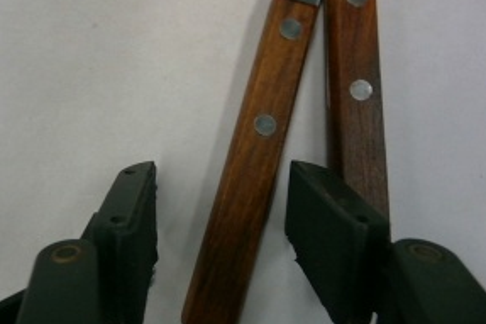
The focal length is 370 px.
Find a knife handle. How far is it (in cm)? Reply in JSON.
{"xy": [356, 143], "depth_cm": 10.4}
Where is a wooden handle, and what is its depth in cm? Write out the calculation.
Location: (239, 214)
Endpoints: (227, 162), (274, 175)
Apparent span = √((274 - 227)² + (175 - 162)²) = 49 px
True span ≈ 1.4 cm
Depth = focal length · true span / apparent span = 370 · 1.4 / 49 = 10.6 cm
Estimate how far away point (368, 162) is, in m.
0.103
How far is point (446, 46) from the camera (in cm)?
11.1
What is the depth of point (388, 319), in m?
0.064
